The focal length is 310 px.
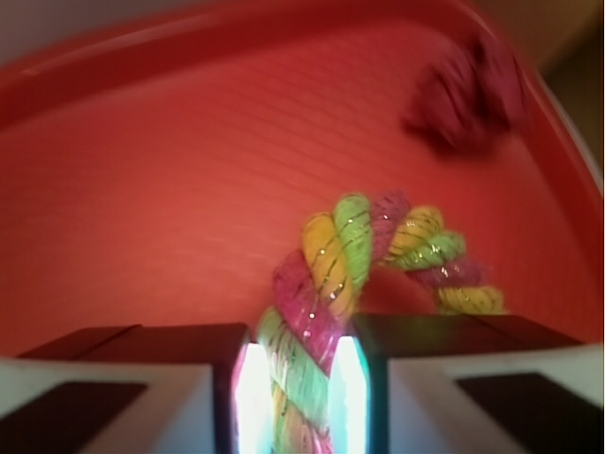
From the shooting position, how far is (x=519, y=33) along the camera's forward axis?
158 millimetres

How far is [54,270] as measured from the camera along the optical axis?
0.111m

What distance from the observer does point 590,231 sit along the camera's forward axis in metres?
0.151

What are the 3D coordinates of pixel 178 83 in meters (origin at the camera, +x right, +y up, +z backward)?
(-0.049, 0.067, -0.138)

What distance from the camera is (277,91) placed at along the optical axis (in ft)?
0.477

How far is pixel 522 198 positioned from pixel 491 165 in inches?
0.92

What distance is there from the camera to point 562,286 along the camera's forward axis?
0.145m

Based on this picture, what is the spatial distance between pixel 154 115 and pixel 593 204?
0.222 meters

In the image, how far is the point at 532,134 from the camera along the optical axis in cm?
16.1

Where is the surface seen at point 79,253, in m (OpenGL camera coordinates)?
(-0.078, -0.008, -0.114)

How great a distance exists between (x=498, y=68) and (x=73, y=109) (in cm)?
17.9

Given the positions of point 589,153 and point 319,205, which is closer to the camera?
point 319,205

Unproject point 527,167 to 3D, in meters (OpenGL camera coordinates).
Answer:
(0.130, 0.034, -0.160)

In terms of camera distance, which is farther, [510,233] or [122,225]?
[510,233]

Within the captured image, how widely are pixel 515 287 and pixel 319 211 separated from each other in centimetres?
10.0

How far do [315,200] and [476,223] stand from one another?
0.080 meters

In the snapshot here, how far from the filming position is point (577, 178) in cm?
15.2

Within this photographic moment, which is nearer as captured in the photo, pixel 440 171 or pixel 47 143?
pixel 47 143

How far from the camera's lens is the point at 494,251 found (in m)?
0.143

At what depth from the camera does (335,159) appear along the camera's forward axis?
0.141m

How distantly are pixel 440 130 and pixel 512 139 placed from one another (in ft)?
0.187
